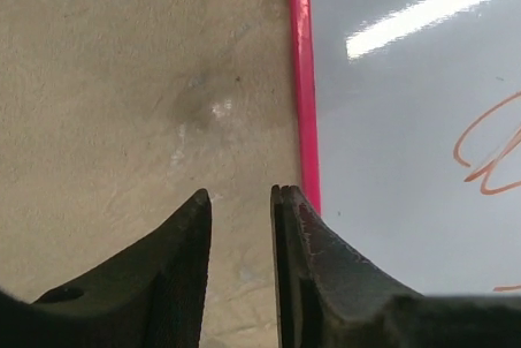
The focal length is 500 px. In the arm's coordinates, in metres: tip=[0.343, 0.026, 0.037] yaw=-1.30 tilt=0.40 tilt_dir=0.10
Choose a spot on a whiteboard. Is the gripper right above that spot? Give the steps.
Whiteboard: pixel (516, 61)
Going straight down, the gripper lands at: (246, 151)
Offset right in the picture: about 0.090 m
Offset up in the picture: about 0.031 m
Picture right, in the arm's axes = (cos(yaw), sin(yaw)) = (cos(-1.30), sin(-1.30)) = (0.267, -0.964)
Picture up, in the arm's axes = (-sin(yaw), cos(yaw)) = (0.964, 0.267)
Move = offset right * picture right + offset up * picture up = 0.090 * (0.267, -0.964) + 0.031 * (0.964, 0.267) = (0.054, -0.078) m
New position = tip + move = (0.343, 0.026) + (0.054, -0.078) = (0.397, -0.052) m
Distance to move = sqrt(0.054^2 + (-0.078)^2) = 0.095 m
Lined up (within 0.02 m)? 0.095 >= 0.02, so no
